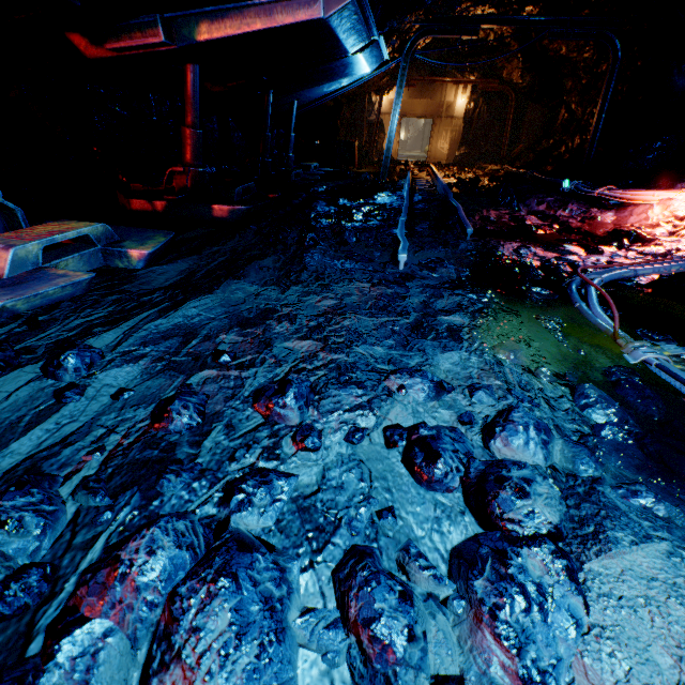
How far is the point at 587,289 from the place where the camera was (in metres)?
3.02

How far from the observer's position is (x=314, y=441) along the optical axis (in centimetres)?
128

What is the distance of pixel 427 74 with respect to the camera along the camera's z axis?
1812cm

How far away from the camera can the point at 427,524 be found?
1102 mm

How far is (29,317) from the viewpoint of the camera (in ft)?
5.84

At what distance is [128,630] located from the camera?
30.1 inches

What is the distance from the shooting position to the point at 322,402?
1500 millimetres

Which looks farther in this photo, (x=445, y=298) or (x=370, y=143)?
(x=370, y=143)

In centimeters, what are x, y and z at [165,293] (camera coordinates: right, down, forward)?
(-118, -32, 228)

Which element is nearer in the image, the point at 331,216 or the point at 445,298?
the point at 445,298

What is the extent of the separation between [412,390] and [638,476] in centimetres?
90

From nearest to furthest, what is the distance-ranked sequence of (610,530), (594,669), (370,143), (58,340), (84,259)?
(594,669) → (610,530) → (58,340) → (84,259) → (370,143)

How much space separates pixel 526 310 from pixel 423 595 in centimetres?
234

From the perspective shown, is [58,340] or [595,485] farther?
[58,340]

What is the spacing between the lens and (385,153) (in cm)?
969

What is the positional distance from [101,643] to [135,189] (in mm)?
5583

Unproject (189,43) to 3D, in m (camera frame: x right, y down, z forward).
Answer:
(-1.53, -3.00, 3.44)

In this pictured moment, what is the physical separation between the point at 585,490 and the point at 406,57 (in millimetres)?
10639

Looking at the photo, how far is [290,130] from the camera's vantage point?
8.58 m

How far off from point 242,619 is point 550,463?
1181mm

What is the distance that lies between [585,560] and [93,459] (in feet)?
5.18

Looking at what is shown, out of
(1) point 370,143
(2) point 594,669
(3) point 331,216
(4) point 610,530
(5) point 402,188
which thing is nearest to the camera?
(2) point 594,669

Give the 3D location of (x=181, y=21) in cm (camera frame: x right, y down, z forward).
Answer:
(-158, -314, 336)
